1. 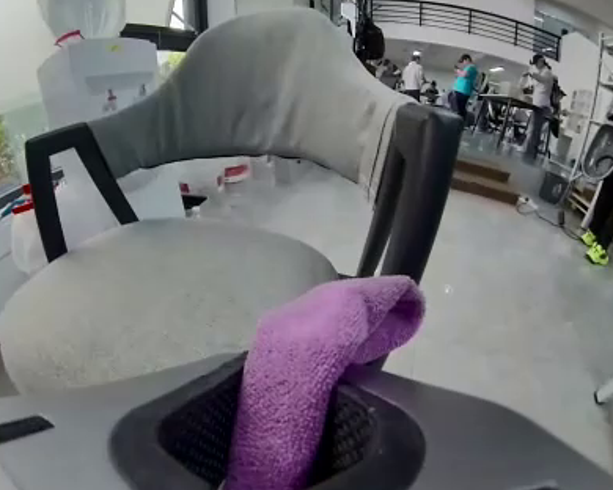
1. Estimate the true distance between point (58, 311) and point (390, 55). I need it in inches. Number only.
249.6
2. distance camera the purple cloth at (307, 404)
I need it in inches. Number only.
3.0
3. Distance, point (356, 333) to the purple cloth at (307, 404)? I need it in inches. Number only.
1.2
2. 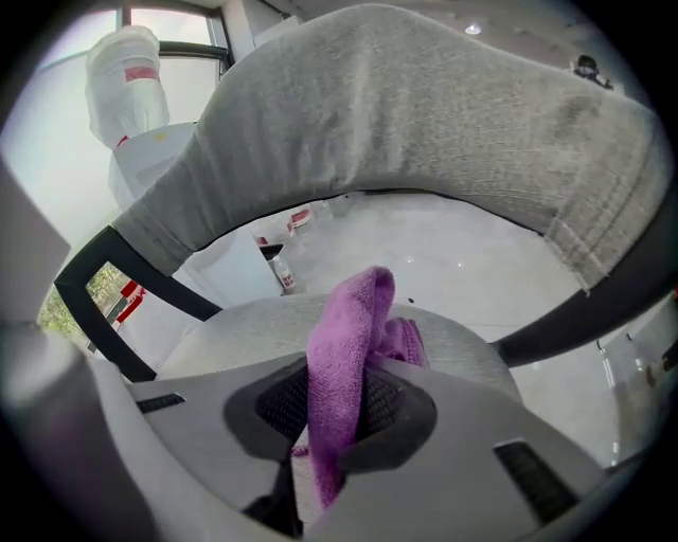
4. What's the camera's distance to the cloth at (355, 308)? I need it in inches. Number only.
3.8
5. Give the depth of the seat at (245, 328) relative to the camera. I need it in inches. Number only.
7.3
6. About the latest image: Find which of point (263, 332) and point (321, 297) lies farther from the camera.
point (321, 297)
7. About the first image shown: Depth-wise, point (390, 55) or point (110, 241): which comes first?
point (110, 241)
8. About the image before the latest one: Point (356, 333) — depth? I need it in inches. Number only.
3.4
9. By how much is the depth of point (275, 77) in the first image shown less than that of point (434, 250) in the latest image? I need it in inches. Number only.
22.1
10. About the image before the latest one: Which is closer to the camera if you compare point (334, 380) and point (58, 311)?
point (334, 380)
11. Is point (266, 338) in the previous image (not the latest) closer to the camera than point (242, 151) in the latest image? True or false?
true
